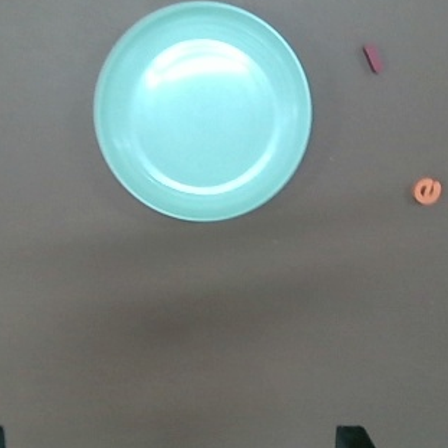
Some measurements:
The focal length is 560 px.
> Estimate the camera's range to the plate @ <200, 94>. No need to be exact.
21 in
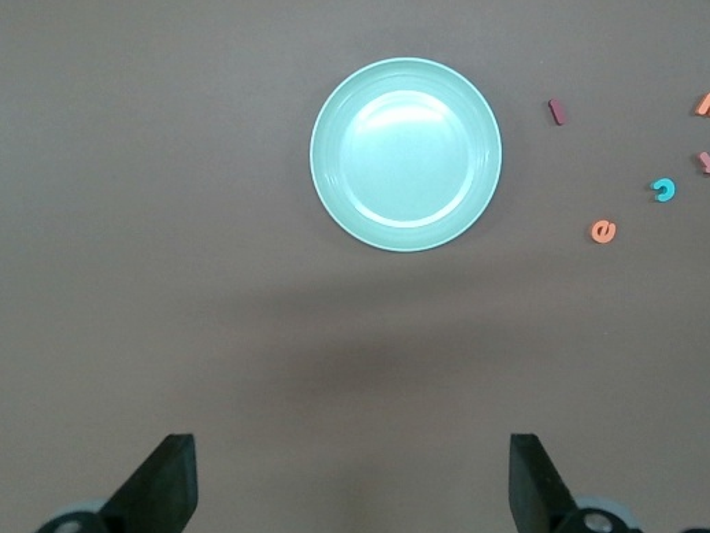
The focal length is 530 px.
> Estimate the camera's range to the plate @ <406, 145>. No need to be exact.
22 in
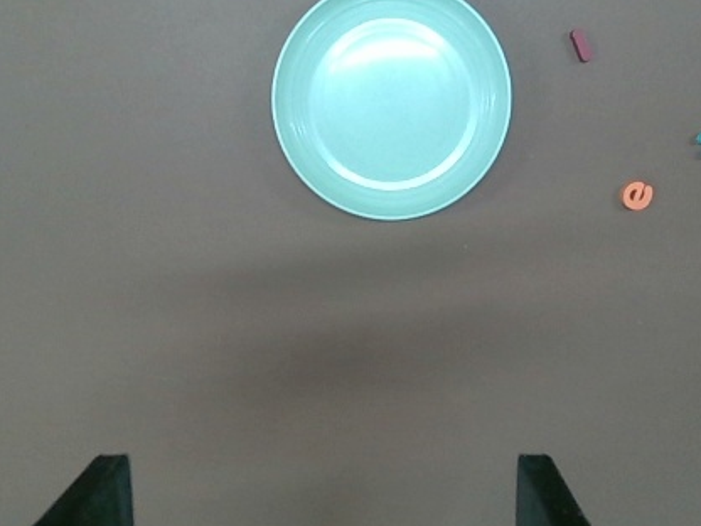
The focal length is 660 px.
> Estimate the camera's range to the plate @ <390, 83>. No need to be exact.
22 in
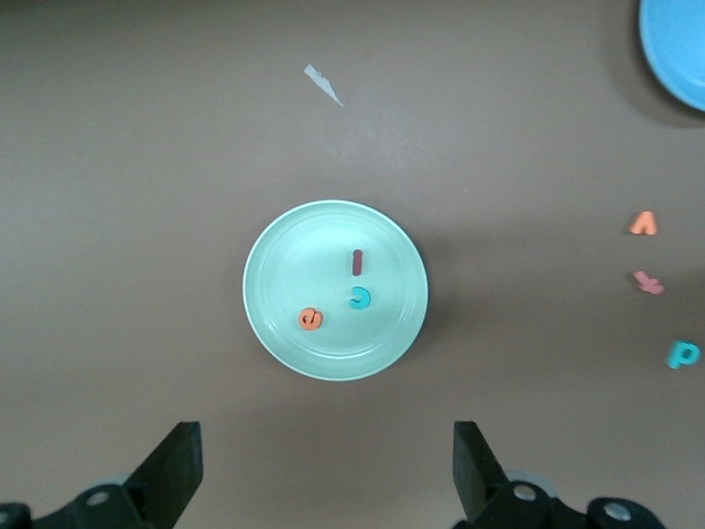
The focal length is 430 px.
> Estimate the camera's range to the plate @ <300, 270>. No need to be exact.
18 in
